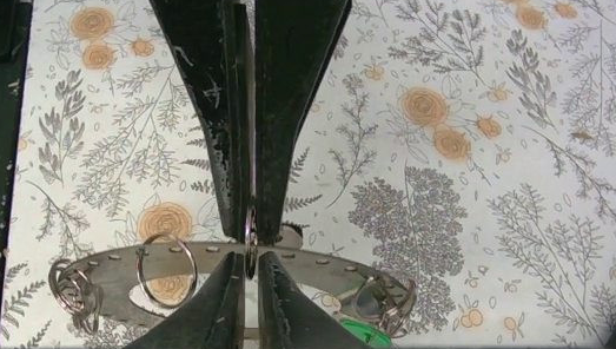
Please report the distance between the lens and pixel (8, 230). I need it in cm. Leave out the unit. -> 34.9
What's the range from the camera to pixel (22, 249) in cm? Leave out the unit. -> 34.2
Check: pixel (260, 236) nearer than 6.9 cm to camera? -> No
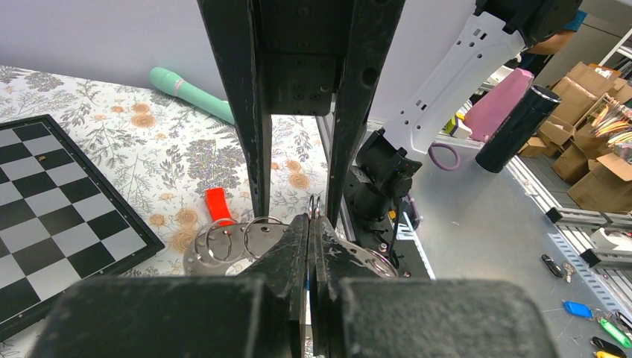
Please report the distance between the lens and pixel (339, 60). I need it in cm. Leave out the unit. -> 16.3
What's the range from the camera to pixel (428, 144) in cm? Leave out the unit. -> 44.5
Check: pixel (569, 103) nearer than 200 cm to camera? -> No
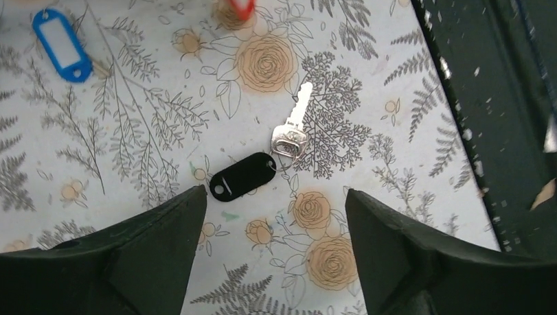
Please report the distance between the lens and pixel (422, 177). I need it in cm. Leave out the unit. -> 20.5
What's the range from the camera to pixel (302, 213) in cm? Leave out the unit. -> 20.6
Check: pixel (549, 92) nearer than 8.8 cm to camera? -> No
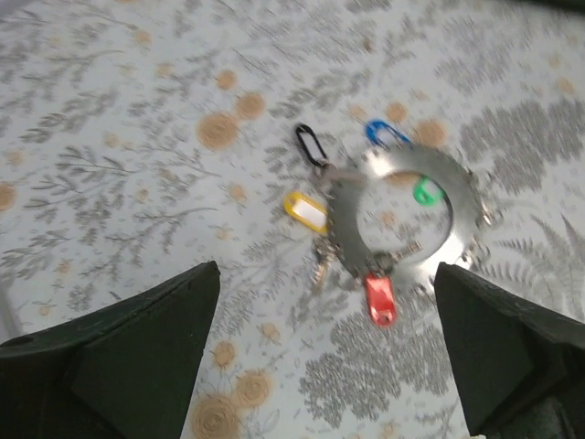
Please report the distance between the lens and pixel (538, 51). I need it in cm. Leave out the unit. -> 36.6
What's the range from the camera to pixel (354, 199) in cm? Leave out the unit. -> 36.0
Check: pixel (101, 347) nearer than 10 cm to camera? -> Yes
